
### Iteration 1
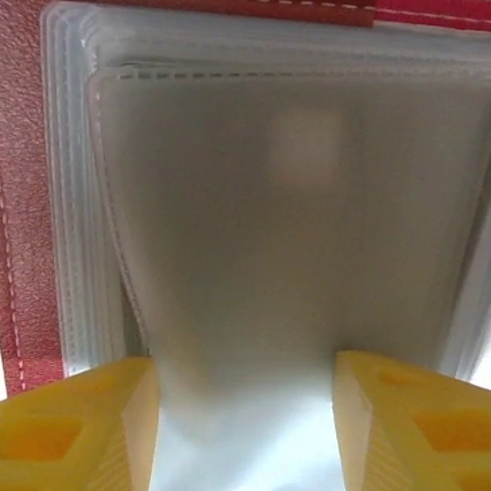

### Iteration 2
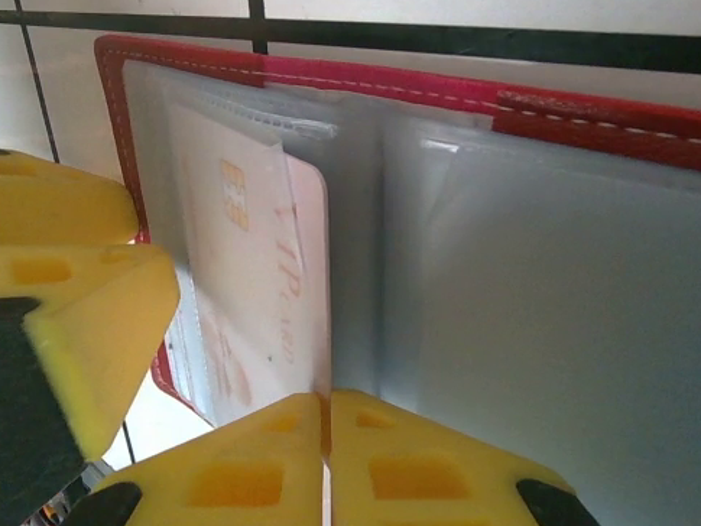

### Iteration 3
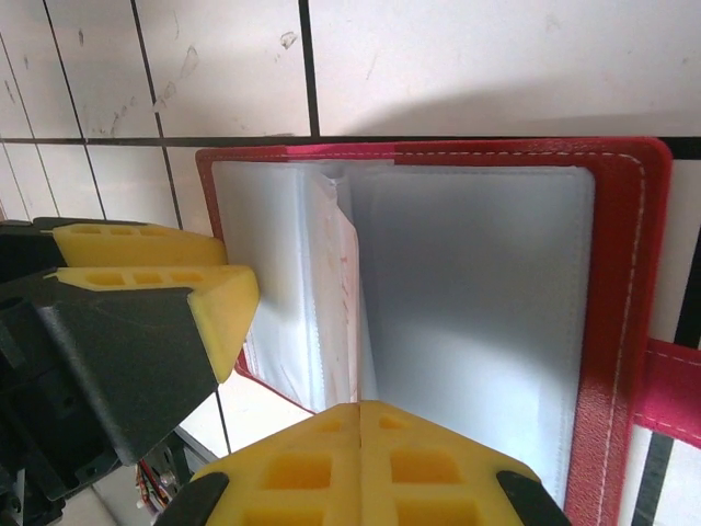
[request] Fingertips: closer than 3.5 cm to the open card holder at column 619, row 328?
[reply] no
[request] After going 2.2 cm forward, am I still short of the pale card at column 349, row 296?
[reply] yes
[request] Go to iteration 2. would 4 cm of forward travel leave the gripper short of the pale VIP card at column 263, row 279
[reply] no
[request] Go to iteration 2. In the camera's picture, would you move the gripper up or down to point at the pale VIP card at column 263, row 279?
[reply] up
